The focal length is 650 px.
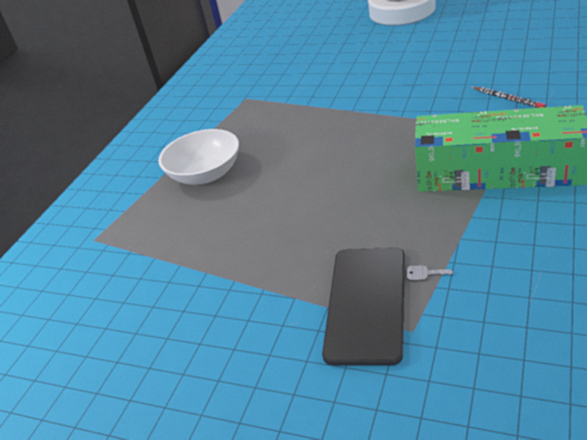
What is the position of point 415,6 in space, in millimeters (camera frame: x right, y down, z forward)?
(212, -372, 1127)

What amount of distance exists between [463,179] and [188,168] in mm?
374

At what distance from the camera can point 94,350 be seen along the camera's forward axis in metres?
0.660

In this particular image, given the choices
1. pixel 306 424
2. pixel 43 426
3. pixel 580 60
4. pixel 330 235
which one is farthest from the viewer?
pixel 580 60

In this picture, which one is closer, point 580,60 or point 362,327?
point 362,327

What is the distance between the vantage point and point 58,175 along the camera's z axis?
97.93 inches

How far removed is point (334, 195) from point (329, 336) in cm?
23.2

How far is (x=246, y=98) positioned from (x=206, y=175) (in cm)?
25.3

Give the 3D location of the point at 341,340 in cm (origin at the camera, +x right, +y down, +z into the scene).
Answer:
(4.5, 11.3, 60.2)

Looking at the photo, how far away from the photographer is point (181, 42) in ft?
8.862

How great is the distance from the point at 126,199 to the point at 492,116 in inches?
18.90

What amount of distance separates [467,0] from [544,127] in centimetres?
56.0

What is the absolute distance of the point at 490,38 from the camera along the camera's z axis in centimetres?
105.0

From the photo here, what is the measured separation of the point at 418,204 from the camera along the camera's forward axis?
750 millimetres

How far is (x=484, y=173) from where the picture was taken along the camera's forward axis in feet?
2.417

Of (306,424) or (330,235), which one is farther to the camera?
(330,235)

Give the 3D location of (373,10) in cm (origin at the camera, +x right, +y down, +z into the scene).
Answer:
(14.5, -37.7, 116.2)

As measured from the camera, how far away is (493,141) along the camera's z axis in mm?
710

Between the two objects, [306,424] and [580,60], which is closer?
[306,424]

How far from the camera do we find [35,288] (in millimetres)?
755

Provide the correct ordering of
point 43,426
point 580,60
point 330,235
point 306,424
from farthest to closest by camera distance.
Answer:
point 580,60
point 330,235
point 43,426
point 306,424

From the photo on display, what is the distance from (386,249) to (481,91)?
0.356 m

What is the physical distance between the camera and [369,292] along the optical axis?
0.643 meters
